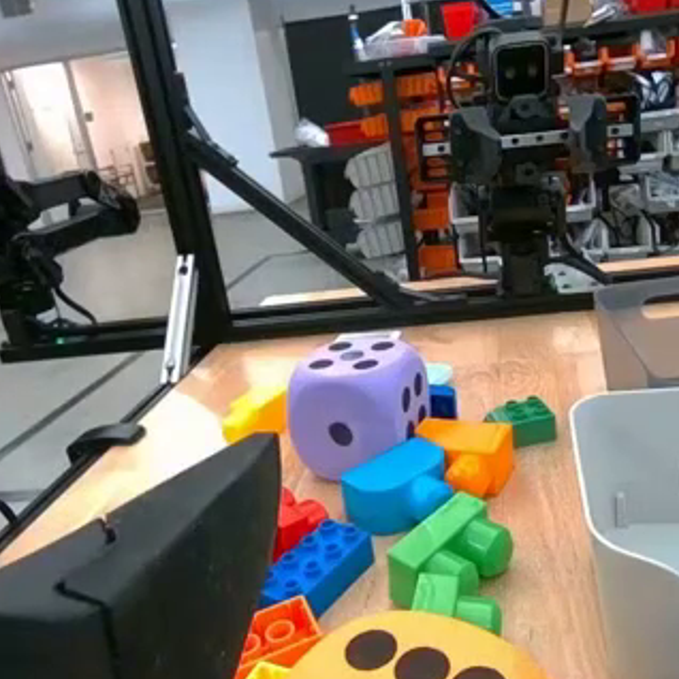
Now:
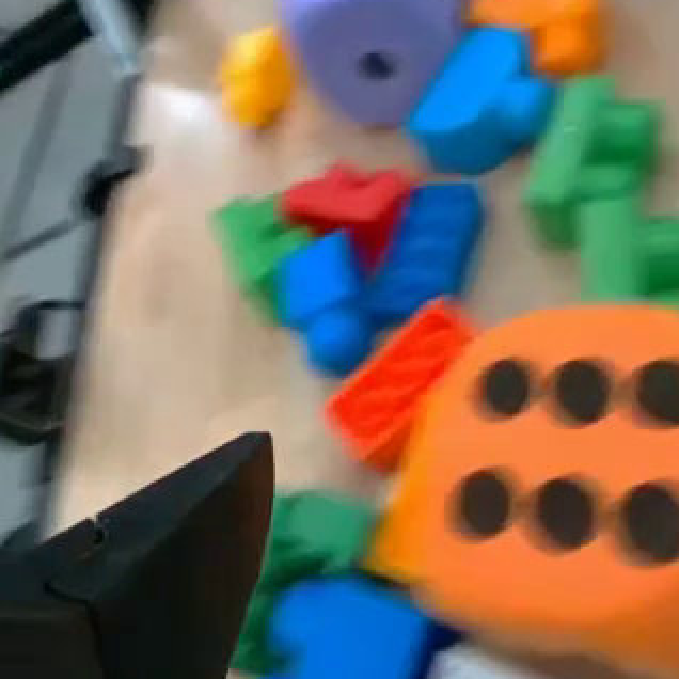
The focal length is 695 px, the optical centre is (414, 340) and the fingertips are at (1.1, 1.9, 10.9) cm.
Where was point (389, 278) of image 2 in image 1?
[279, 572]
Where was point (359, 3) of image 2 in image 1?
[347, 389]
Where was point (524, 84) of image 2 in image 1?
[430, 482]
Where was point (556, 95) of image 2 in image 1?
[449, 498]
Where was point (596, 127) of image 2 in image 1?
[462, 527]
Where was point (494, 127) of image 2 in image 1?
[399, 502]
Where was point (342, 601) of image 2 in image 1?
out of view
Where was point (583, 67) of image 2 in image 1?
[477, 489]
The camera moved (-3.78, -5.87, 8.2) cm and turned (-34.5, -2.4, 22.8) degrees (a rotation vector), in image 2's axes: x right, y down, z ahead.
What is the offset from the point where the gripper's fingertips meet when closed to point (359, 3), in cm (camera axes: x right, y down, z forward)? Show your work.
Match in image 1: (347, 389)
Lens distortion: small
Without the rotation = (347, 389) rotated by (34.5, 2.4, -22.8) degrees = (304, -33)
Disparity in x = 304 − 359 = -55 px
Pixels from centre = 304 − 414 = -110 px
Depth = (focal length × move right − pixels from centre × move ahead) / disparity = (695 × (-3.78) − (-110) × 8.2) / (-55) = (-2627.1 − (-902)) / (-55) = -1725.1 / (-55) = 31.4 cm
Right of the camera = (x − centre x) × depth / focal length = (359 − 414) × 31.4 / 695 = -2.5 cm
Down from the camera = (y − centre y) × depth / focal length = (3 − 340) × 31.4 / 695 = -15.2 cm
Offset = (right, down, depth) − fingertips = (-2.5, -15.2, 31.4) − (1.1, 1.9, 10.9) = (-3.6, -17.1, 20.5) cm
If I closed now, would that point be between the fingertips? no
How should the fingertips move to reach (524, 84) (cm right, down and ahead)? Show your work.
Match in image 1: (430, 482)
Lens distortion: small
Without the rotation = (430, 482) rotated by (34.5, 2.4, -22.8) degrees = (430, 32)
Disparity in x = 430 − 524 = -94 px
Pixels from centre = 430 − 414 = 16 px
Depth = (focal length × move right − pixels from centre × move ahead) / disparity = (695 × (-3.78) − 16 × 8.2) / (-94) = (-2627.1 − 131.2) / (-94) = -2758.3 / (-94) = 29.3 cm
Right of the camera = (x − centre x) × depth / focal length = (524 − 414) × 29.3 / 695 = 4.6 cm
Down from the camera = (y − centre y) × depth / focal length = (84 − 340) × 29.3 / 695 = -10.8 cm
Offset = (right, down, depth) − fingertips = (4.6, -10.8, 29.3) − (1.1, 1.9, 10.9) = (3.5, -12.7, 18.4) cm
If I closed now, would that point be between the fingertips? no
